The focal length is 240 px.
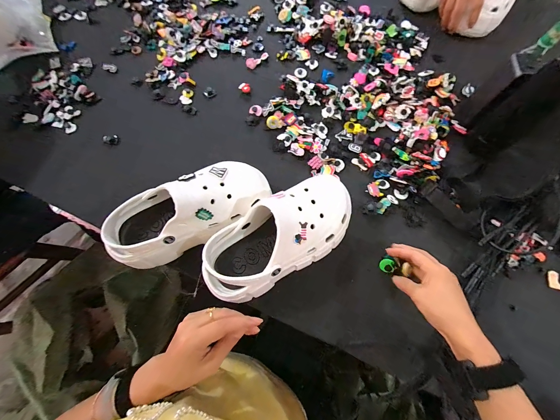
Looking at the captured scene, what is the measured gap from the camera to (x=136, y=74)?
518 mm

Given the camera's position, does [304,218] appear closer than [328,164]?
Yes

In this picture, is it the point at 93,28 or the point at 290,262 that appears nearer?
the point at 290,262

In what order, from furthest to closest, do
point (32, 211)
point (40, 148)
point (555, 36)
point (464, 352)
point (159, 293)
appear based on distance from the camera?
point (159, 293), point (32, 211), point (40, 148), point (555, 36), point (464, 352)

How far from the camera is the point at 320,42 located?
55.5 cm

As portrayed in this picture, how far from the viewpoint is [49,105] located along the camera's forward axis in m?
0.496

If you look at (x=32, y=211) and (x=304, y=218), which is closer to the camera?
(x=304, y=218)

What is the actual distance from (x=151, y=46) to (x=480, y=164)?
72.1 cm

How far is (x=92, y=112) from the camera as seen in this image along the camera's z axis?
1.655 ft

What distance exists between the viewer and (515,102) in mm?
431

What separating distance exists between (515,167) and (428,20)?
1.471 ft

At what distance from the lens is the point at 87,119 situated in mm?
506

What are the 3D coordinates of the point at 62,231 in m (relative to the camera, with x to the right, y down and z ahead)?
(-0.970, 0.094, 1.089)

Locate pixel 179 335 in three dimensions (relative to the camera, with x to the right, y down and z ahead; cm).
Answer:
(-11.2, 13.9, 27.1)

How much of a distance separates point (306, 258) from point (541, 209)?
0.383 metres

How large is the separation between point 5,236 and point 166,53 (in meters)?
0.558

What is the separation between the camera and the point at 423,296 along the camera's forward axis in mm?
318

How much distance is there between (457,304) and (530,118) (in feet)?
1.197

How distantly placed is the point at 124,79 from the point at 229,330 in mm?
547

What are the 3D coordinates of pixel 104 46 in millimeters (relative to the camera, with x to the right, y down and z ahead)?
(-397, -369, 551)

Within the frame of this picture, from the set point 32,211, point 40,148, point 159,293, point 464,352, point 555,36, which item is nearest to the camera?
point 464,352

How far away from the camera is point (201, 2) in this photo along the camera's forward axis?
23.55 inches

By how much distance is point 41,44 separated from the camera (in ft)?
1.756
